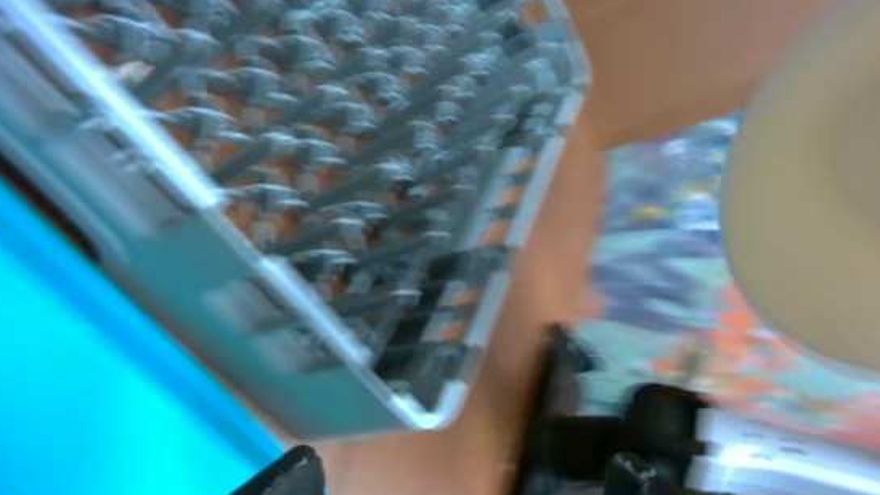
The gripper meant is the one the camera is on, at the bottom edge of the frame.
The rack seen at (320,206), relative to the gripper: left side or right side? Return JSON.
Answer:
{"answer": "left"}
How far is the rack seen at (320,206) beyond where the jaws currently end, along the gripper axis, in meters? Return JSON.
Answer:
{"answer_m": 0.268}
